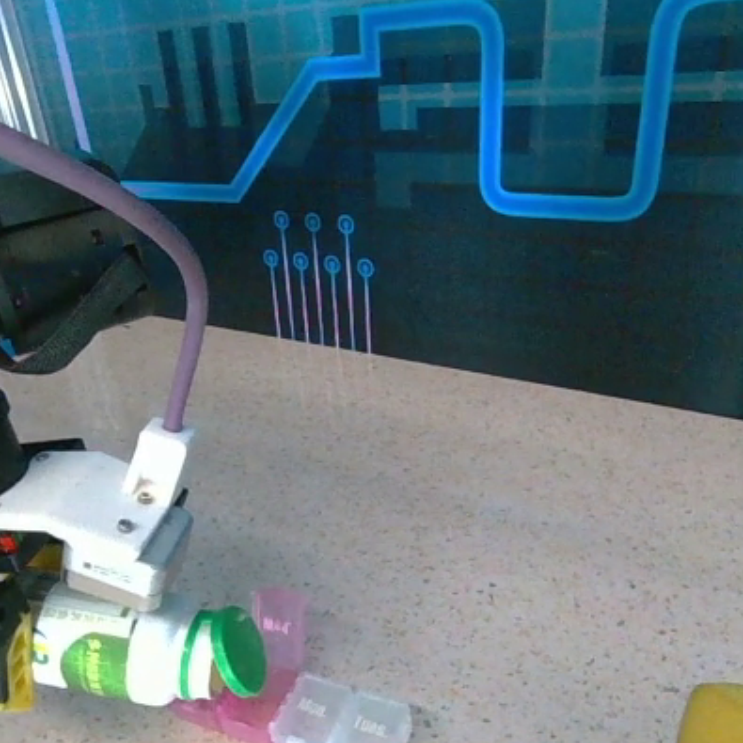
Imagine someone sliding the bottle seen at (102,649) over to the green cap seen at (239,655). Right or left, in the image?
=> right
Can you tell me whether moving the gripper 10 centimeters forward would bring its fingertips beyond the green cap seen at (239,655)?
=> no
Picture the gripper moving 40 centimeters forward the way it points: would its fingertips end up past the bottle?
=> yes
